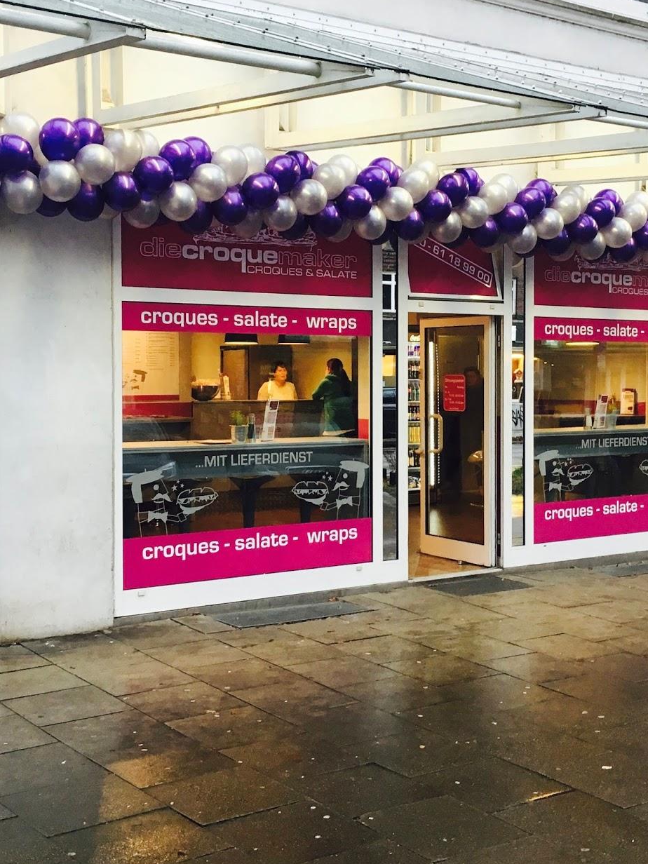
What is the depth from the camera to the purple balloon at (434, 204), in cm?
929.7
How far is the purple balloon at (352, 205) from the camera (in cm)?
892.2
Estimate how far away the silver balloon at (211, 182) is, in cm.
818.8
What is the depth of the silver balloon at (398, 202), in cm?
905.5
